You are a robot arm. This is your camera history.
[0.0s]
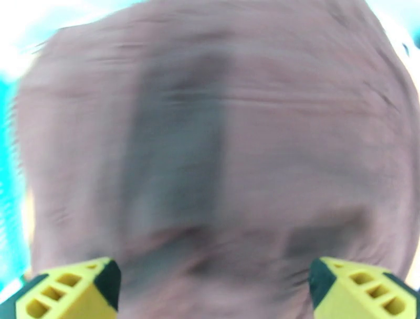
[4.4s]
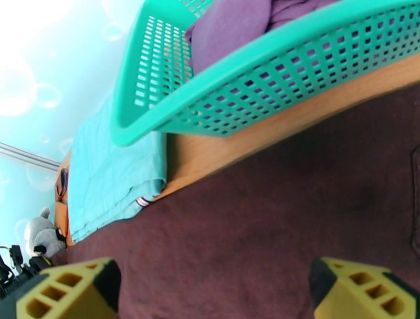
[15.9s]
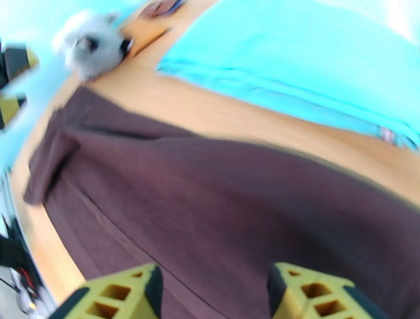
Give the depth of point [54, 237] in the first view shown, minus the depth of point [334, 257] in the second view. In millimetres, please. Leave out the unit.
63
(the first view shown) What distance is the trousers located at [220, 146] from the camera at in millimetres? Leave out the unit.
132
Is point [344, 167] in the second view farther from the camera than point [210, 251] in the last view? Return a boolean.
False
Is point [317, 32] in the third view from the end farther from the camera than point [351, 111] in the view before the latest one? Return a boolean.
False
